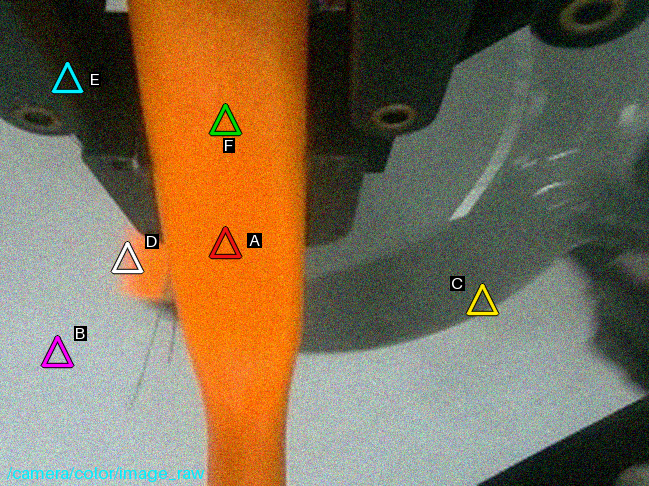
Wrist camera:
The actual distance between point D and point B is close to 57 millimetres.
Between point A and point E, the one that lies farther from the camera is point A.
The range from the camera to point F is 72 millimetres.
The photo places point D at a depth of 193 millimetres.
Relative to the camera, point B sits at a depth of 213 millimetres.
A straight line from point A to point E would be 33 millimetres long.
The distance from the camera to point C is 214 millimetres.
